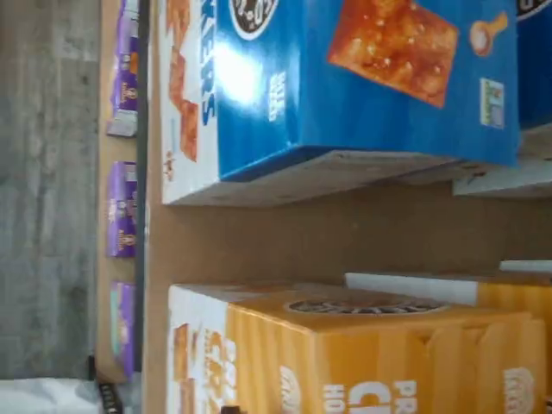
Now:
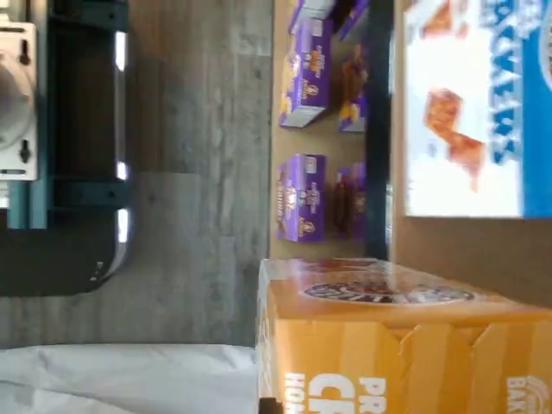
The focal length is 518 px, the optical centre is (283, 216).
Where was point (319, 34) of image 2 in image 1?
[136, 35]
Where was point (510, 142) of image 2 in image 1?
[211, 97]
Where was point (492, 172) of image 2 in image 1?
[202, 135]
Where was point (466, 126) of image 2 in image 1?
[188, 90]
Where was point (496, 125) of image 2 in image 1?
[204, 81]
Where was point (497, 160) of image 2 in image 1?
[205, 121]
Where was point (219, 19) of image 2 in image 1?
[39, 19]
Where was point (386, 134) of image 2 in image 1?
[147, 116]
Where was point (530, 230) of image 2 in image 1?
[300, 219]
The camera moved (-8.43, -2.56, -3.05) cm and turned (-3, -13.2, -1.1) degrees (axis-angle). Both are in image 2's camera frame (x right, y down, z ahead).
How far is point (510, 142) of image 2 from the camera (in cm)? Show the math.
Match in image 1: (211, 97)
Lens distortion: small
Without the rotation = (211, 97) rotated by (3, 13.2, 1.1) degrees = (333, 68)
Disparity in x = 333 − 510 = -177 px
Pixels from centre = 333 − 283 = 50 px
Depth = (focal length × move right − pixels from centre × move ahead) / disparity = (518 × (-8.43) − 50 × (-3.05)) / (-177) = (-4366.74 − (-152.5)) / (-177) = -4214.24 / (-177) = 23.8 cm
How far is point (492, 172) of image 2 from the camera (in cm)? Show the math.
Match in image 1: (202, 135)
Lens distortion: small
Without the rotation = (202, 135) rotated by (3, 13.2, 1.1) degrees = (324, 107)
Disparity in x = 324 − 492 = -168 px
Pixels from centre = 324 − 283 = 41 px
Depth = (focal length × move right − pixels from centre × move ahead) / disparity = (518 × (-8.43) − 41 × (-3.05)) / (-168) = (-4366.74 − (-125.05)) / (-168) = -4241.69 / (-168) = 25.2 cm
